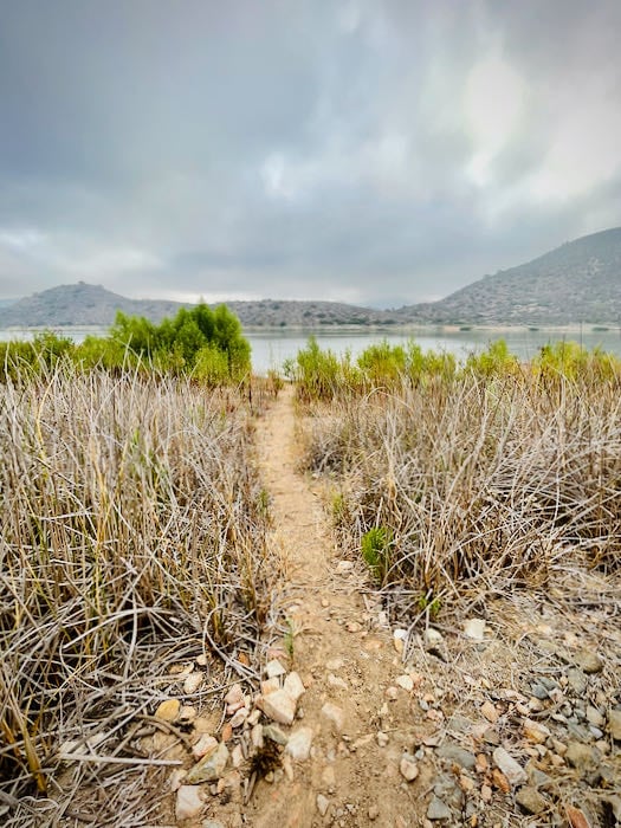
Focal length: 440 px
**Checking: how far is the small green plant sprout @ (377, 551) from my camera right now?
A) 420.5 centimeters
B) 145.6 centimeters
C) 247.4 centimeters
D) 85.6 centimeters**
C

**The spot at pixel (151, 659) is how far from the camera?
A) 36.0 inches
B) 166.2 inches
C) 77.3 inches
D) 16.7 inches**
C

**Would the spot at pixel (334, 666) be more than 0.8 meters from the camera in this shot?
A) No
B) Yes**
B

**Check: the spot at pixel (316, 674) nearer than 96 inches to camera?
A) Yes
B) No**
A

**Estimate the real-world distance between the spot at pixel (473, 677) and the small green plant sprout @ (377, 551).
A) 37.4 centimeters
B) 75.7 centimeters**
B

